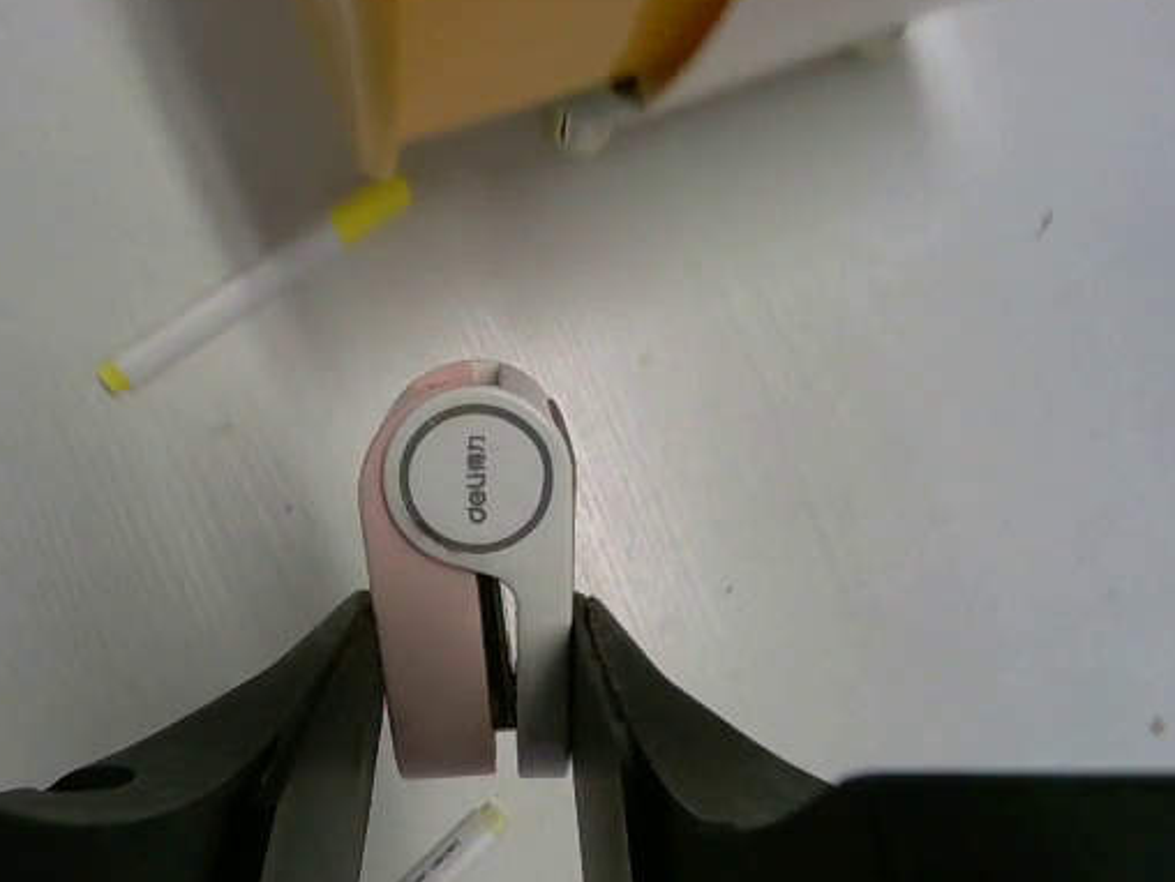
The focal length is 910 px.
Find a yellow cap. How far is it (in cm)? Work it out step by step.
Position in the image: (382, 202)
Edge pixels: (338, 229), (406, 186)
Size in pixels = √((406 − 338)² + (229 − 186)²) = 80 px
Physical size ≈ 2.9 cm
Distance from the camera = focal length × physical size ÷ size in pixels = 910 × 2.9 ÷ 80 = 33.0 cm
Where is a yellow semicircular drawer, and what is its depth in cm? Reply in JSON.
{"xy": [437, 38], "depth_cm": 17.0}
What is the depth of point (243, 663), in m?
0.306
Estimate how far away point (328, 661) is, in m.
0.111
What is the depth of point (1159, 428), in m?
0.363
